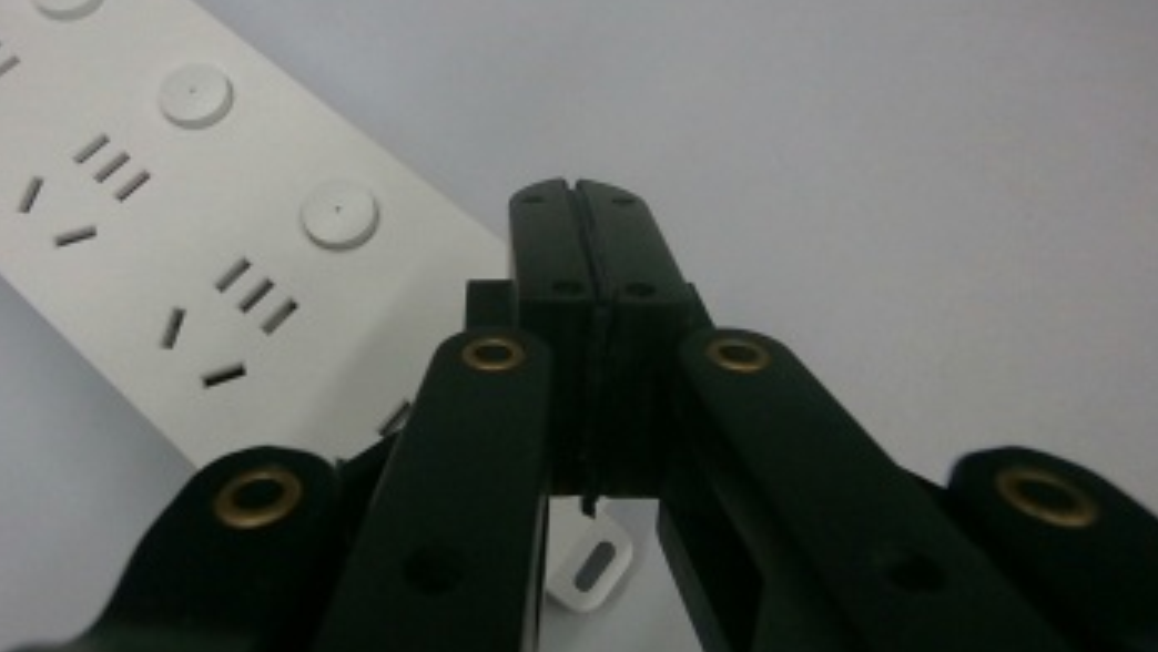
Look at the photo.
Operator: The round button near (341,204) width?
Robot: 1.4 centimeters.
